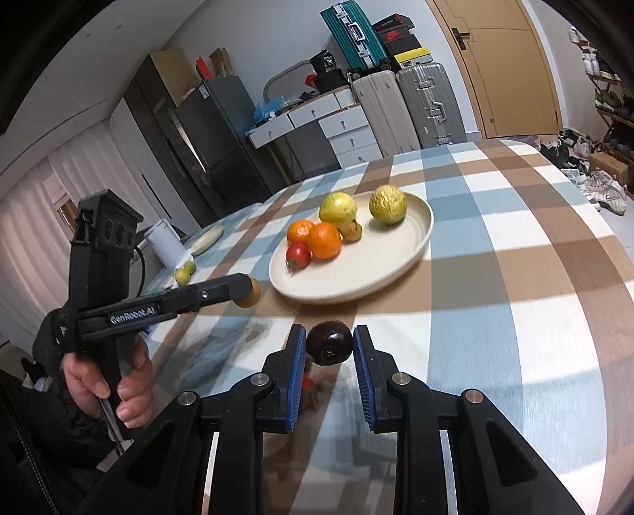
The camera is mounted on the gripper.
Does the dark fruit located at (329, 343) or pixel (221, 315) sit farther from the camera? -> pixel (221, 315)
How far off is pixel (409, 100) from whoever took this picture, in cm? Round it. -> 140 cm
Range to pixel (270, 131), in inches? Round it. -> 75 in
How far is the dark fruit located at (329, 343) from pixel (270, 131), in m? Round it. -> 2.28 m
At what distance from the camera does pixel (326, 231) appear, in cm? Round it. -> 29 cm
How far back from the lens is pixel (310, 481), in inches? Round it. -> 5 in
